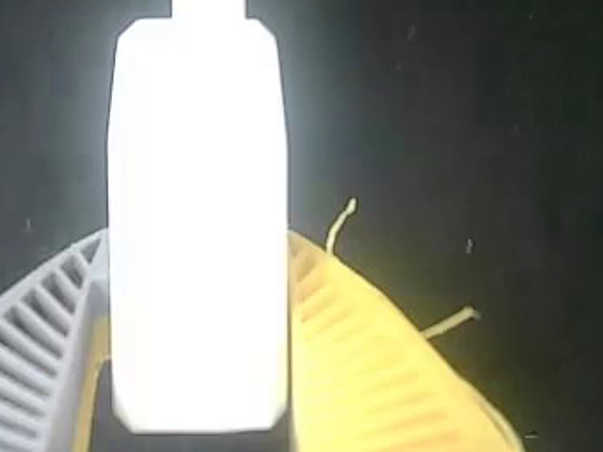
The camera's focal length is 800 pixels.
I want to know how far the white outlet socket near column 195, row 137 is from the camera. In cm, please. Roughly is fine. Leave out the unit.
11

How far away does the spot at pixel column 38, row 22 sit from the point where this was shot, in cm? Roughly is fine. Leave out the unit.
17

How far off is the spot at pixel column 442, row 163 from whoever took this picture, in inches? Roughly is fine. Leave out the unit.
7

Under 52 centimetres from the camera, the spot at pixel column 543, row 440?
Yes.

